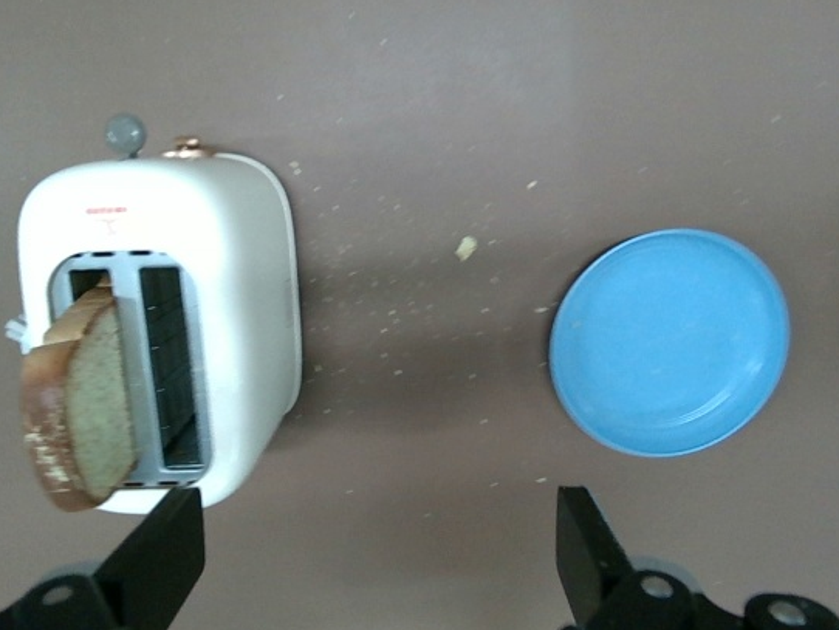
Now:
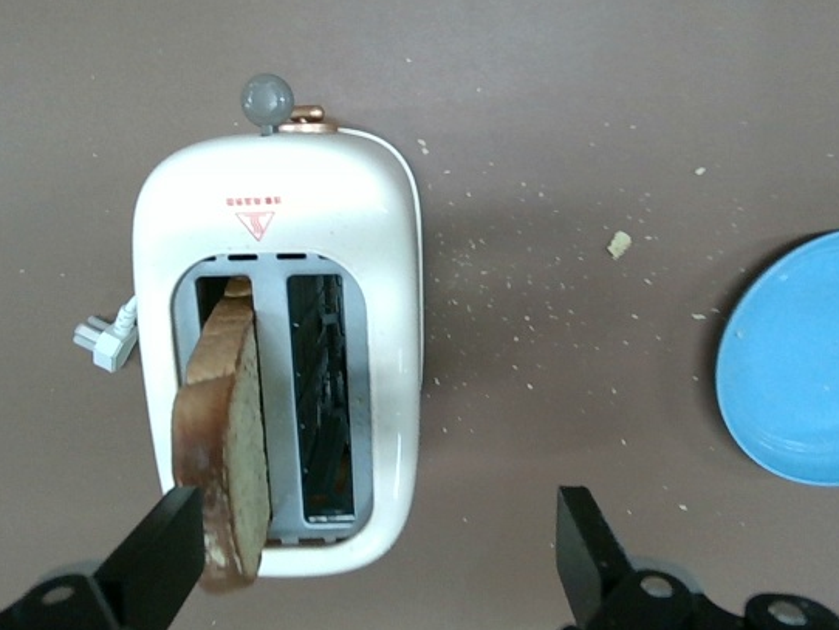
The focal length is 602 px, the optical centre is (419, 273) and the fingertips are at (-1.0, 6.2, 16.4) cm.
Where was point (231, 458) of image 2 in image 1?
[71, 400]
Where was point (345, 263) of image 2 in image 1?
[179, 258]
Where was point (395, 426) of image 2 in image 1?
[230, 388]
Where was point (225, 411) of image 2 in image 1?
[65, 364]
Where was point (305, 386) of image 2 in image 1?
[166, 359]
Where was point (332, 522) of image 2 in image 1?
[184, 468]
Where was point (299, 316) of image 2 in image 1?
[157, 302]
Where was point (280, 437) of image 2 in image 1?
[139, 398]
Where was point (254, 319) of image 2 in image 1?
[114, 302]
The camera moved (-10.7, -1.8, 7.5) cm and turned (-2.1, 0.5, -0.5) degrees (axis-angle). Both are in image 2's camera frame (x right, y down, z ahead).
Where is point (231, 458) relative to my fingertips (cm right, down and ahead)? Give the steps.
In image 1: (71, 400)
Lens distortion: small
Corrected for the turn = (71, 400) rotated by (2.1, -0.5, 0.5) degrees = (65, 375)
Shift in x = 65 − 231 = -166 px
Pixels from centre = 65 − 419 = -354 px
Depth = (focal length × move right − pixels from centre × move ahead) / shift = (602 × (-10.7) − (-354) × 7.5) / (-166) = (-6441.4 − (-2655)) / (-166) = -3786.4 / (-166) = 22.8 cm
Right of the camera = (x − centre x) × depth / focal length = (231 − 419) × 22.8 / 602 = -7.1 cm
Down from the camera = (y − centre y) × depth / focal length = (458 − 273) × 22.8 / 602 = 7.0 cm
Offset = (right, down, depth) − fingertips = (-7.1, 7.0, 22.8) − (-1.0, 6.2, 16.4) = (-6.1, 0.8, 6.4) cm
Between the fingers? no
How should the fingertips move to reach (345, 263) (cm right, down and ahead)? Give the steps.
In image 1: (179, 258)
Lens distortion: small
Corrected for the turn = (179, 258) rotated by (2.1, -0.5, 0.5) degrees = (173, 234)
Shift in x = 173 − 345 = -172 px
Pixels from centre = 173 − 419 = -246 px
Depth = (focal length × move right − pixels from centre × move ahead) / shift = (602 × (-10.7) − (-246) × 7.5) / (-172) = (-6441.4 − (-1845)) / (-172) = -4596.4 / (-172) = 26.7 cm
Right of the camera = (x − centre x) × depth / focal length = (345 − 419) × 26.7 / 602 = -3.3 cm
Down from the camera = (y − centre y) × depth / focal length = (263 − 273) × 26.7 / 602 = -0.4 cm
Offset = (right, down, depth) − fingertips = (-3.3, -0.4, 26.7) − (-1.0, 6.2, 16.4) = (-2.3, -6.6, 10.3) cm
Between the fingers? no
